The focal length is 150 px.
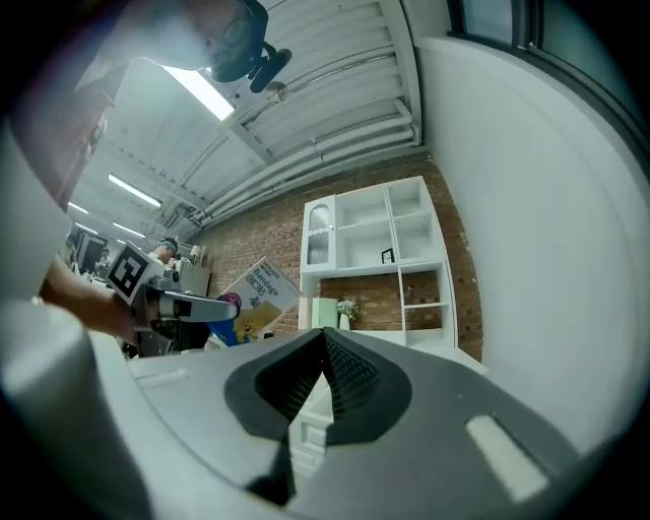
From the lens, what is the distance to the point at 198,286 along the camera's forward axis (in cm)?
207.3

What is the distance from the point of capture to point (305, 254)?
1.19 m

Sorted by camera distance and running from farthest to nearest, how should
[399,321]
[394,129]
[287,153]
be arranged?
[287,153] > [394,129] > [399,321]

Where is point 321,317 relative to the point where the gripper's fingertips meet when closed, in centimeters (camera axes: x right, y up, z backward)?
(-2.1, -36.2, -88.8)

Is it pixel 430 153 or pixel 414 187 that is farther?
pixel 430 153

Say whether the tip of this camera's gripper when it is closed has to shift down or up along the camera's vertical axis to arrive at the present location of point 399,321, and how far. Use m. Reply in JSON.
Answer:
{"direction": "down", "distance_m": 0.441}

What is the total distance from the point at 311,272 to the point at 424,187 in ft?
3.43

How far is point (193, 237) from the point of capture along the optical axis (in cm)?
345.4

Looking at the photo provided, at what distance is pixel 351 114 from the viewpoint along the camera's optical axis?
4.369ft

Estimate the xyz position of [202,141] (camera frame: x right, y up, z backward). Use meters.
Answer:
(-1.687, 1.571, -1.467)

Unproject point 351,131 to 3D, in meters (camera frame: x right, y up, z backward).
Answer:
(0.252, 1.195, -1.225)

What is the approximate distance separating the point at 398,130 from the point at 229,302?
1.90 meters

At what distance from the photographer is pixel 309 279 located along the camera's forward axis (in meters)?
1.24

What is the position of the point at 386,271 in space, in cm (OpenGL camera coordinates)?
(44.9, -11.6, -108.5)

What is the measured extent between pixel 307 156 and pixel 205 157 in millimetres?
1629

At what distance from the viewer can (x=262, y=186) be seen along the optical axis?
6.299 ft

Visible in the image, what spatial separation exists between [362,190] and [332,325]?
1.07m

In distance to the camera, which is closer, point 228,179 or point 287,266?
point 287,266

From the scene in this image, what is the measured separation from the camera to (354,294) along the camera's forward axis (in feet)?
4.10

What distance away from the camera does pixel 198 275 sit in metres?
2.10

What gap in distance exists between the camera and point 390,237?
1.19 m

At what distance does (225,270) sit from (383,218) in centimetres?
236.0

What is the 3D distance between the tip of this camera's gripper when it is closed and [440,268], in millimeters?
1032

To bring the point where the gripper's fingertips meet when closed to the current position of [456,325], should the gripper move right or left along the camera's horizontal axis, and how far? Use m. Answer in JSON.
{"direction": "right", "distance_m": 0.717}

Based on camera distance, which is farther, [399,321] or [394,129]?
[394,129]

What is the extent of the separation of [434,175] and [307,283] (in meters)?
1.59

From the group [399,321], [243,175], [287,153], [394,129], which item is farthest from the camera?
[243,175]
